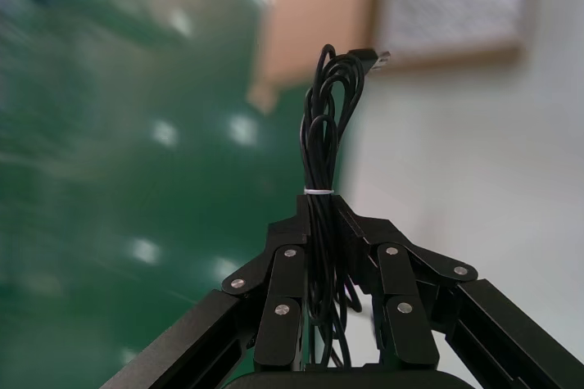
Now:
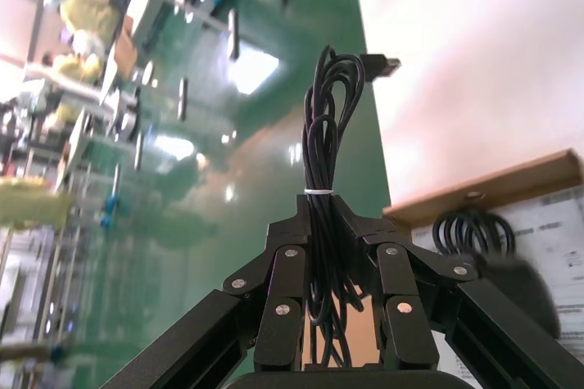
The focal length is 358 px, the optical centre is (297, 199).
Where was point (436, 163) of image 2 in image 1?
out of view
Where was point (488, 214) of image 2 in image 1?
out of view
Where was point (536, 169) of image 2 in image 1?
out of view
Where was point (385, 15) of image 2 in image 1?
out of view
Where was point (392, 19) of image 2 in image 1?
out of view
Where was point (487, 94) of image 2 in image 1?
out of view
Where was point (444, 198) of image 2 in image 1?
out of view
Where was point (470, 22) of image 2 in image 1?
out of view
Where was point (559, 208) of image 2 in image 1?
out of view
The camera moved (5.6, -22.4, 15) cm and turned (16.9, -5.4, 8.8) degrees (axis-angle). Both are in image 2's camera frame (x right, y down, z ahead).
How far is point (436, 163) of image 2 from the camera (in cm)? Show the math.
Match in image 1: out of view, so can't triangulate
Depth by eye ≈ 39.7 cm
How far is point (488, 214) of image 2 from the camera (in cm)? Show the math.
Match in image 1: out of view, so can't triangulate
Depth by eye ≈ 32.3 cm
